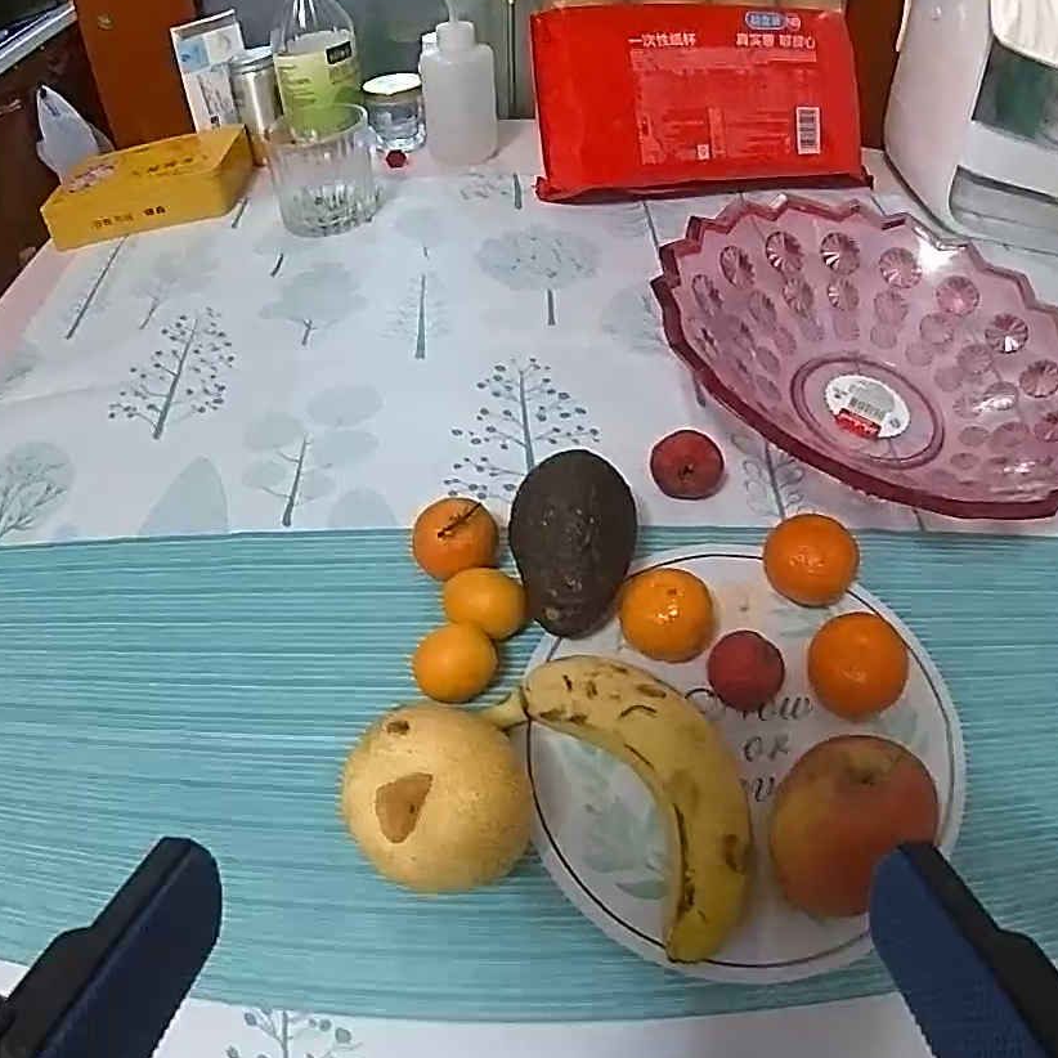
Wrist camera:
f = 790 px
Q1. An instruction says 'move ___ from the banana @ (x=676, y=784) to reach the yellow pear @ (x=430, y=797)' in the camera's view. Which word would make it wrong, left or right?
A1. right

Q2. Suppose two grippers wait at opposite side edges of the image. Which one, right or left, has the shorter reach to the red apple @ (x=850, y=823)?
A2. right

Q3. To carry the yellow pear @ (x=430, y=797) over to the red apple @ (x=850, y=823), should the arm head toward the right side of the frame?
A3. yes

Q4. A graduated filter darkens the photo progressively toward its top edge. Which of the avocado @ (x=573, y=539) or the red packet @ (x=695, y=115) gets darkened more?
A4. the red packet

Q5. If the only one of the red apple @ (x=850, y=823) and the white appliance @ (x=1043, y=76) left unmoved is the one nearest the lens, is the white appliance @ (x=1043, y=76) left unmoved?
A5. no

